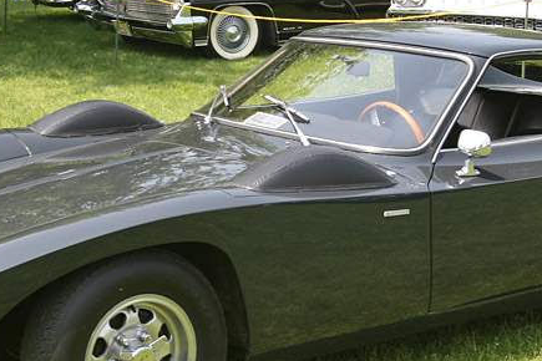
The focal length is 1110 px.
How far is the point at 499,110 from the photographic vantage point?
505cm

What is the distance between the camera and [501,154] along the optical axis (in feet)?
14.9

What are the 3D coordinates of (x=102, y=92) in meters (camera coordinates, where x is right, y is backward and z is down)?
(-1.63, -10.82, -0.85)

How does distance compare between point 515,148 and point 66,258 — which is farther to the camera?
point 515,148

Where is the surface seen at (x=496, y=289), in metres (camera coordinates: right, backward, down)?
(0.90, -4.46, 0.44)

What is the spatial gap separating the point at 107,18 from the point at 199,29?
6.68 ft

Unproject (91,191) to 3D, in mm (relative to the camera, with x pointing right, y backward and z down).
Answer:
(-633, -3928, 37)

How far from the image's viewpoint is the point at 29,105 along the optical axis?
33.1ft

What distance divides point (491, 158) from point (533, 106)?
0.81 metres

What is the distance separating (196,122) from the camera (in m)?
5.04

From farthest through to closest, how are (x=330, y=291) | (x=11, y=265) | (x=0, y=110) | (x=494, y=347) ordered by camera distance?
(x=0, y=110)
(x=494, y=347)
(x=330, y=291)
(x=11, y=265)

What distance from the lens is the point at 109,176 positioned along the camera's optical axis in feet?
13.5

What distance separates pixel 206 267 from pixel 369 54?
153cm

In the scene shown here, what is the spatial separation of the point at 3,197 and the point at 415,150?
1.58 meters

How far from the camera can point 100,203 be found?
374 cm

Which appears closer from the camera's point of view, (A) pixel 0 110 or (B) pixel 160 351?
(B) pixel 160 351

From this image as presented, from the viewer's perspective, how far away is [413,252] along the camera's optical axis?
416 cm

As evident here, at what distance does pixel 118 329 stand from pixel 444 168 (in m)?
1.49

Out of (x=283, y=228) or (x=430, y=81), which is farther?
(x=430, y=81)

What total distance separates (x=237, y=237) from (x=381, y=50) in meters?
1.52

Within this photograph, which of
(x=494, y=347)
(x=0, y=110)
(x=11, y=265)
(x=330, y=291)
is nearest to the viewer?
(x=11, y=265)

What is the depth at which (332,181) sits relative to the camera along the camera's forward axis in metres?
4.01

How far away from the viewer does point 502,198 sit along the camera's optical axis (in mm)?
4395
